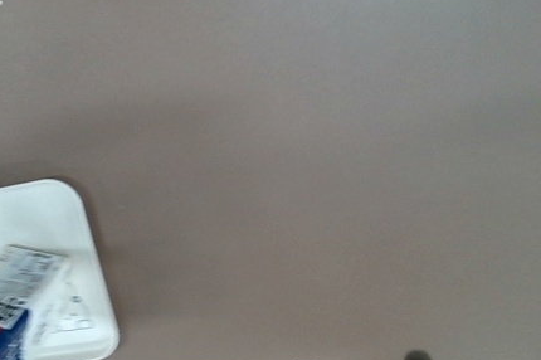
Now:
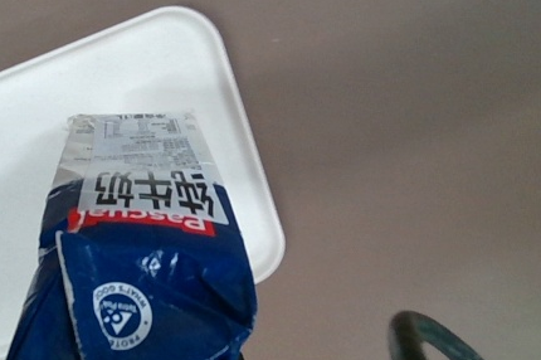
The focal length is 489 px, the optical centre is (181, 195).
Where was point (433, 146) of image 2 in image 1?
[230, 297]
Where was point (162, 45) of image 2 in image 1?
[48, 201]
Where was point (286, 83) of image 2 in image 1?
[128, 237]
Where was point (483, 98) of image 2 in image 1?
[267, 273]
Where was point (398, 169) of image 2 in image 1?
[204, 307]
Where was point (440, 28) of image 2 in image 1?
[235, 222]
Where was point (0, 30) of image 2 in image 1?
out of view
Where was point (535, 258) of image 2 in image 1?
out of view
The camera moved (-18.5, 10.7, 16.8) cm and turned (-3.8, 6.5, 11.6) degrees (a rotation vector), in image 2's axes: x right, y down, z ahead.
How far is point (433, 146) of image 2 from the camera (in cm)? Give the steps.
Match in image 1: (230, 297)
Lens distortion: small
With the camera's turn undone = (230, 297) rotated by (3.8, -6.5, -11.6) degrees = (190, 257)
Parallax in x = 190 − 433 = -243 px
Pixels from centre = 190 − 181 = 9 px
Depth = (focal length × move right − pixels from centre × move ahead) / parallax = (489 × (-18.5) − 9 × 16.8) / (-243) = (-9046.5 − 151.2) / (-243) = -9197.7 / (-243) = 37.9 cm
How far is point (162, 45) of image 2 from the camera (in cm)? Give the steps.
Match in image 1: (48, 201)
Lens distortion: small
With the camera's turn undone = (48, 201) rotated by (3.8, -6.5, -11.6) degrees = (-13, 202)
Parallax in x = -13 − 162 = -175 px
Pixels from centre = -13 − 181 = -194 px
Depth = (focal length × move right − pixels from centre × move ahead) / parallax = (489 × (-18.5) − (-194) × 16.8) / (-175) = (-9046.5 − (-3259.2)) / (-175) = -5787.3 / (-175) = 33.1 cm
